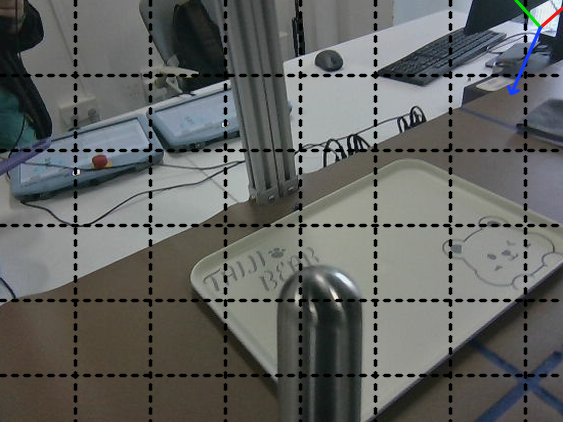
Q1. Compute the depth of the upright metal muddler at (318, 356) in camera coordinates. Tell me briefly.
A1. Maybe 110 millimeters.

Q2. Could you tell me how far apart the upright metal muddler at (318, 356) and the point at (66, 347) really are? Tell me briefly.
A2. Roughly 485 millimeters.

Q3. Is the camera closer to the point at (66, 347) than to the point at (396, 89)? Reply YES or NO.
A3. YES

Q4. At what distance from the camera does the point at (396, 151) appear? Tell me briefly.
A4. It's about 797 millimeters away.

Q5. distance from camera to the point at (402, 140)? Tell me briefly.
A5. It's about 825 millimeters away.

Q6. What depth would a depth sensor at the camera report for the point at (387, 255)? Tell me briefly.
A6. The camera is 579 millimeters from the point at (387, 255).

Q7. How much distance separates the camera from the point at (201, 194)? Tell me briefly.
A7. Depth: 913 millimeters.

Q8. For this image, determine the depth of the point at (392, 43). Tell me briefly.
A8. The camera is 1616 millimeters from the point at (392, 43).

